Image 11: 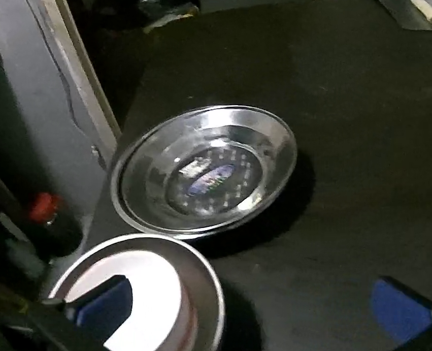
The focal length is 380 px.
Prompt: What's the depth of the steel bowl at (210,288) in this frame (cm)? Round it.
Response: 22

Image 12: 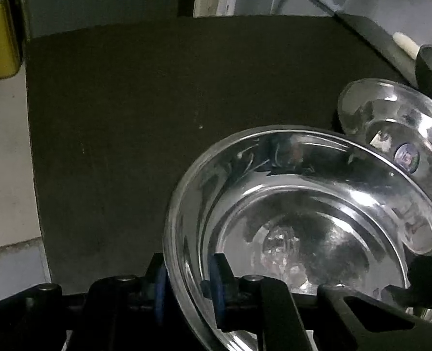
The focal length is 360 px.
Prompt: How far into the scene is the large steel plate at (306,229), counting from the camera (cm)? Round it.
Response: 20

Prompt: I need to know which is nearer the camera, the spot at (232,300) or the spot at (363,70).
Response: spot at (232,300)

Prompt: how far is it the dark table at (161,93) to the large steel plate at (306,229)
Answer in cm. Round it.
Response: 17

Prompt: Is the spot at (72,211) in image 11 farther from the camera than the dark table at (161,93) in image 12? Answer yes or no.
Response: yes

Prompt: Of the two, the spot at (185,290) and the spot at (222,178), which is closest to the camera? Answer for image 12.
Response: spot at (185,290)

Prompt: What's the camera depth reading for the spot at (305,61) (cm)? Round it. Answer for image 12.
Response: 37

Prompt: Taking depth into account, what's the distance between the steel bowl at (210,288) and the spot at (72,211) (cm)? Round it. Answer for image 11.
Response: 138

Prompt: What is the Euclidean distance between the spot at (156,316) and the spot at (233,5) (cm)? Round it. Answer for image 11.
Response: 129

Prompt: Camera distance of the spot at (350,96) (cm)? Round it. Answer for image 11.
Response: 41

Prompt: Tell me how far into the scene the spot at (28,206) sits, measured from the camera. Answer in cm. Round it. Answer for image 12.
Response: 103

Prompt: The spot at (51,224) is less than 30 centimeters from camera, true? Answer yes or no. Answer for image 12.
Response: yes

